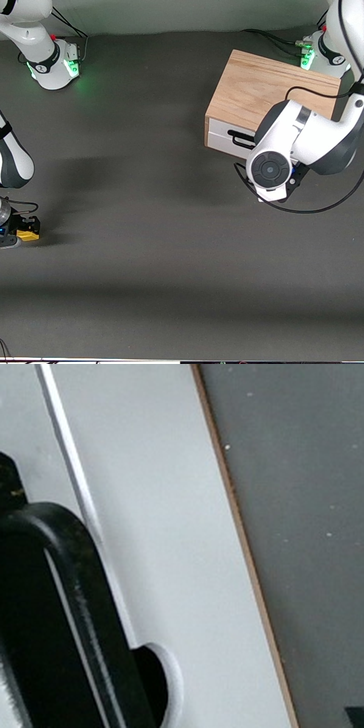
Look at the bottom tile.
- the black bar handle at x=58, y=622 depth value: 17.9 centimetres
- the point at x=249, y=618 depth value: 29.9 centimetres
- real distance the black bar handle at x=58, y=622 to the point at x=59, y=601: 0.7 centimetres
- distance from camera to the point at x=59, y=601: 17.7 centimetres
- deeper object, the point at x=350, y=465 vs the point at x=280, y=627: the point at x=280, y=627
